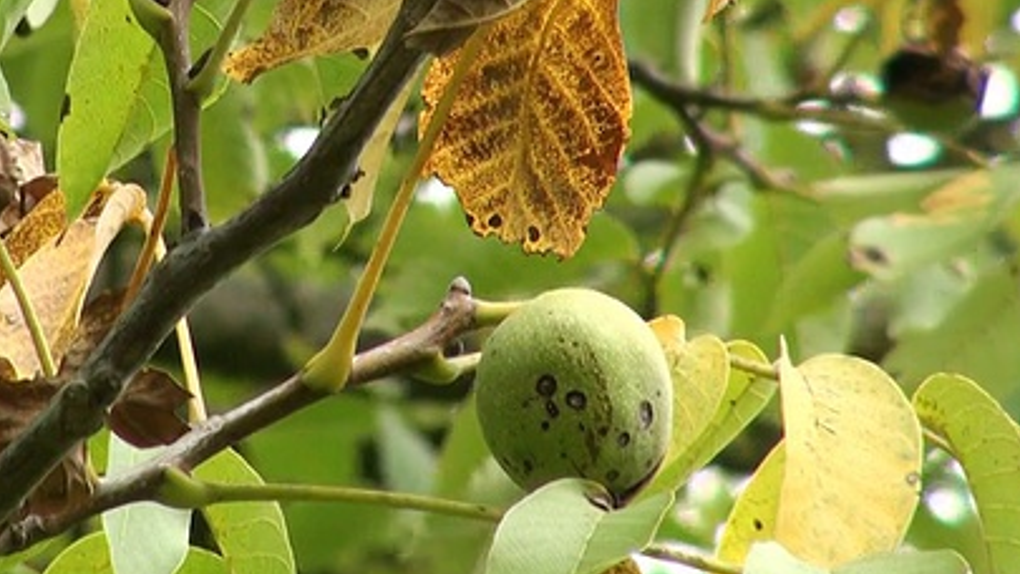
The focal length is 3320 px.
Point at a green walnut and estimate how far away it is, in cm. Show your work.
Position in the image: (575, 393)
Endpoints: (512, 315), (646, 479)
Apparent span = sqrt((646 - 512)^2 + (479 - 315)^2) = 212 px
Real span: about 4.9 cm
Distance from the camera = focal length * real span / apparent span = 3320 * 4.9 / 212 = 76.7 cm
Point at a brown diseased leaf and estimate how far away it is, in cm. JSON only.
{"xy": [545, 101], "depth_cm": 80.5}
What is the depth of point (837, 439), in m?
0.767
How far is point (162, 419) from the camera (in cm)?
77.0
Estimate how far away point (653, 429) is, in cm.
77.0
